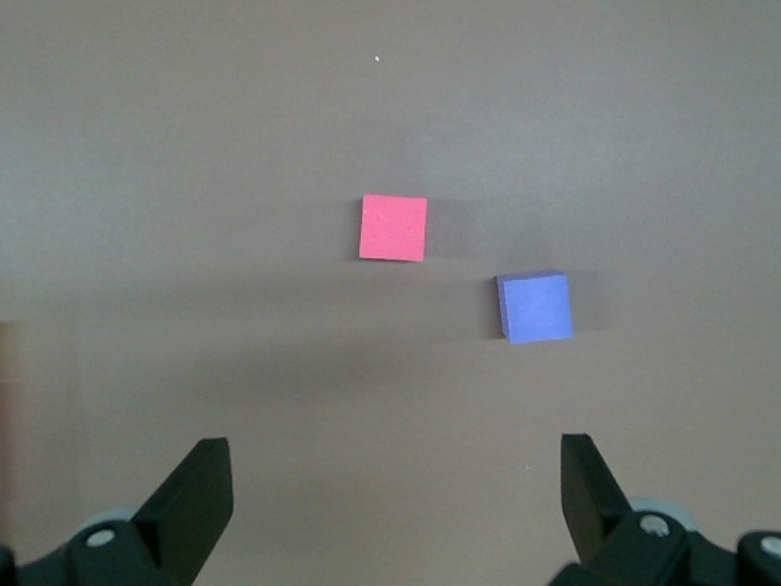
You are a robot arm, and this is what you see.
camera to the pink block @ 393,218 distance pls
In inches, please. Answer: 20.5in
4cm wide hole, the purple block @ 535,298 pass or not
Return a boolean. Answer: false
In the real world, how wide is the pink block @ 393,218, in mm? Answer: 58mm
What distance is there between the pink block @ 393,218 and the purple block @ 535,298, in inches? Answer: 6.0in
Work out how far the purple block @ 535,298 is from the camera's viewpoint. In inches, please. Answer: 20.6in
